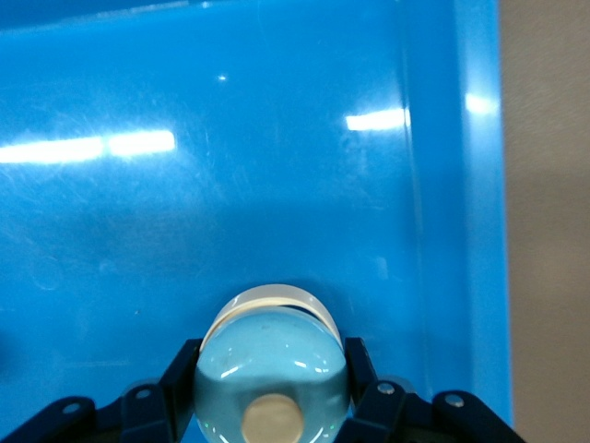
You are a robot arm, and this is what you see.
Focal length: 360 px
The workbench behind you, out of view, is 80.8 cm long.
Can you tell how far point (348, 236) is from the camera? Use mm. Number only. 159
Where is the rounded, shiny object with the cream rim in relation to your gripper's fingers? It is between your two black gripper fingers.
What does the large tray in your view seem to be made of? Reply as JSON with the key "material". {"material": "plastic"}
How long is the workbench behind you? 80.8 cm
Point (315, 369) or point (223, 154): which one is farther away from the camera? point (223, 154)
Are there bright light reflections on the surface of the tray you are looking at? Yes, bright reflections of lights show on the tray.
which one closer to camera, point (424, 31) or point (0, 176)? point (424, 31)
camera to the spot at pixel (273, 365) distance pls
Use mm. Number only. 116
